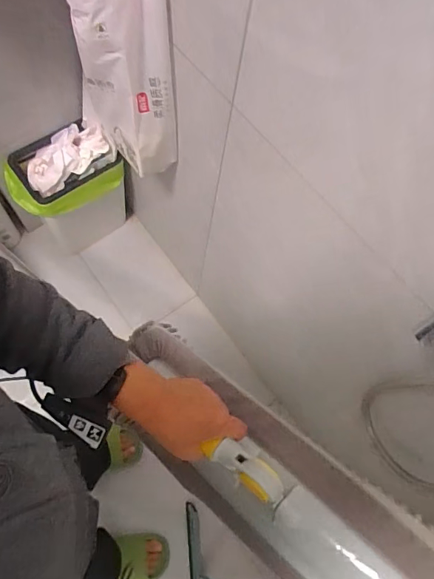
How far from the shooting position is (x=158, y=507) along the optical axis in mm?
1146

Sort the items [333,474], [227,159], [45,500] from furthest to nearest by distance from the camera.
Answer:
[227,159]
[333,474]
[45,500]

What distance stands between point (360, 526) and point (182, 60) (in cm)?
64.1

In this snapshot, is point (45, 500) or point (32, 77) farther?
point (32, 77)

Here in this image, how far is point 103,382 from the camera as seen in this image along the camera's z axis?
0.396 metres

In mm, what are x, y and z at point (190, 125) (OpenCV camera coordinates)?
(-54, -302, 821)

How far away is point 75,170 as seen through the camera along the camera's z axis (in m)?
1.074

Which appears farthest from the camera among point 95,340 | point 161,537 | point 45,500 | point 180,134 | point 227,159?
point 161,537

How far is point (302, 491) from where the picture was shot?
44.8cm

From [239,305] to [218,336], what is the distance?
191 mm

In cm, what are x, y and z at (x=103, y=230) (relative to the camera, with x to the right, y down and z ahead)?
(-37.7, -19.2, 141.9)

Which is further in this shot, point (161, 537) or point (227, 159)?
point (161, 537)

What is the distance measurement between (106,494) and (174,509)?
18.2 cm

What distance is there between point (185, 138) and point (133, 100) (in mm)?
177

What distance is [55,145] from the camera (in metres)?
1.100

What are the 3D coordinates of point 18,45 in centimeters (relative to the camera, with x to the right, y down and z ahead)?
(-43.1, -52.2, 91.5)

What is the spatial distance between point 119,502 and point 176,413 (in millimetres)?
860

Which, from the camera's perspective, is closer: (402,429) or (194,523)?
(402,429)

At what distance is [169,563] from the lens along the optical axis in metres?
1.084

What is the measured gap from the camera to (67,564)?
24.3cm

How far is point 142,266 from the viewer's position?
4.383ft

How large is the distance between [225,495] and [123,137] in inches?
24.95

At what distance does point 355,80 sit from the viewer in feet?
1.723
